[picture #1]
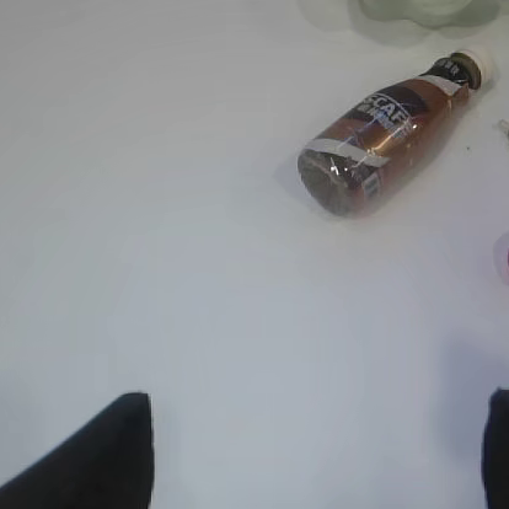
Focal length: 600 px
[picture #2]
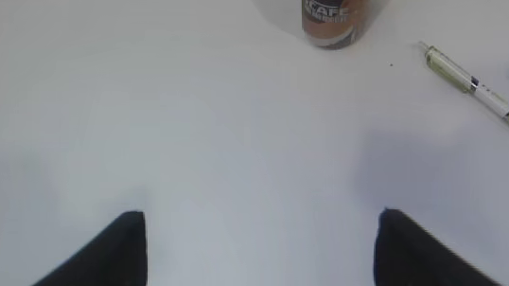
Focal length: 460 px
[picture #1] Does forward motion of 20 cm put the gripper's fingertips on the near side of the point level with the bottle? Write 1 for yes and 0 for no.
1

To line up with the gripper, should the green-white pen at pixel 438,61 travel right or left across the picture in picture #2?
left

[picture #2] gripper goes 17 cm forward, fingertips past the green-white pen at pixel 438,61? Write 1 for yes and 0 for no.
0

